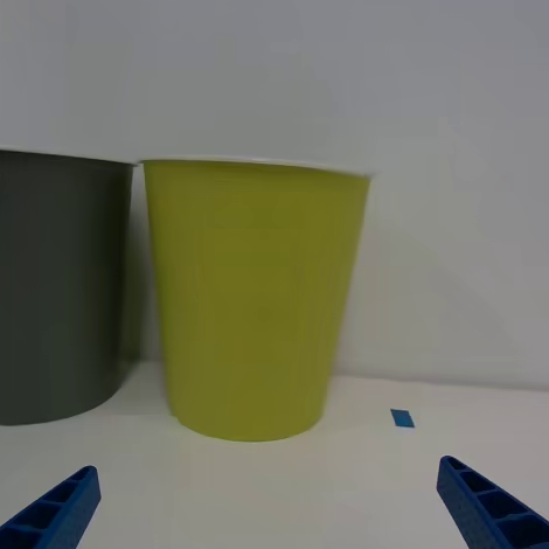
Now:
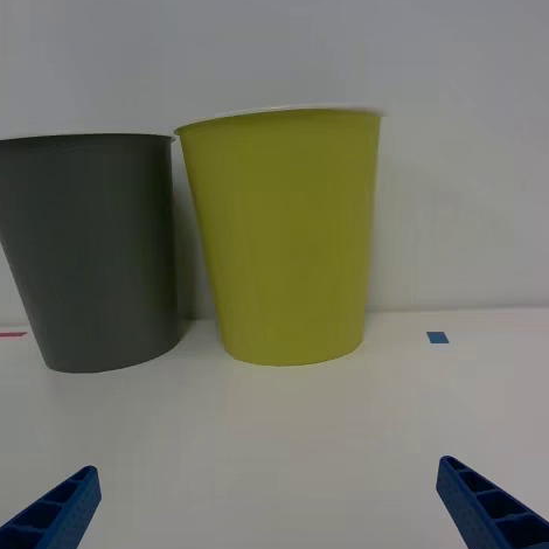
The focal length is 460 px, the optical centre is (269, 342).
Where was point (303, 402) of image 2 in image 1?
[255, 497]
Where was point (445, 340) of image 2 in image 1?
[410, 423]
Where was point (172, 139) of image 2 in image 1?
[134, 165]
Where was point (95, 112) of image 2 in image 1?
[50, 120]
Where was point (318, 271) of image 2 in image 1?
[285, 342]
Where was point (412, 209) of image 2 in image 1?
[387, 274]
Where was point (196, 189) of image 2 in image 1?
[157, 231]
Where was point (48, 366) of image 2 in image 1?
out of view
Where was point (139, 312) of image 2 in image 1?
[74, 360]
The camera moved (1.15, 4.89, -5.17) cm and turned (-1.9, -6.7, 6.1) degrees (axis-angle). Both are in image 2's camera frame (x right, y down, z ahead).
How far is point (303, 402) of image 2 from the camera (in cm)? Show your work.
Match in image 1: (255, 497)
Lens distortion: small
With the camera's turn undone = (255, 497) rotated by (1.9, 6.7, -6.1) degrees = (324, 479)
Shift in y = 479 - 402 = 77 px
Pixels from centre = 479 - 342 = 137 px
Depth = (focal length * move down - pixels from centre * move ahead) / shift = (460 * 4.89 - 137 * (-5.17)) / 77 = (2249.4 - (-708.29)) / 77 = 2957.69 / 77 = 38.4 cm
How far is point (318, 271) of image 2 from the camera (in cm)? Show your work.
Match in image 1: (285, 342)
Lens distortion: small
With the camera's turn undone = (285, 342) rotated by (1.9, 6.7, -6.1) degrees = (338, 322)
Shift in y = 322 - 271 = 51 px
Pixels from centre = 322 - 342 = -20 px
Depth = (focal length * move down - pixels from centre * move ahead) / shift = (460 * 4.89 - (-20) * (-5.17)) / 51 = (2249.4 - 103.4) / 51 = 2146 / 51 = 42.1 cm
